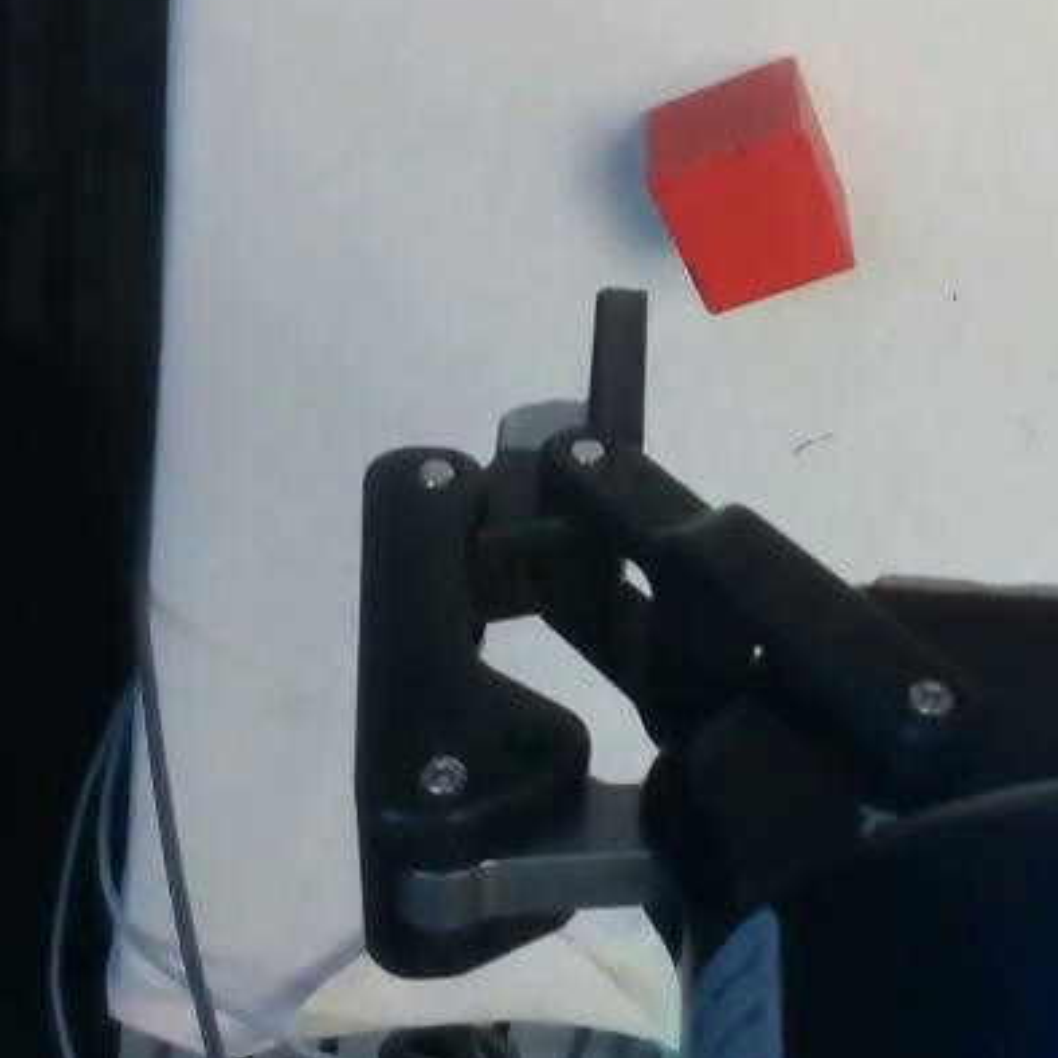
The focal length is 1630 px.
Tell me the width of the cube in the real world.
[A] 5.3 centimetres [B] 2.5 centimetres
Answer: A
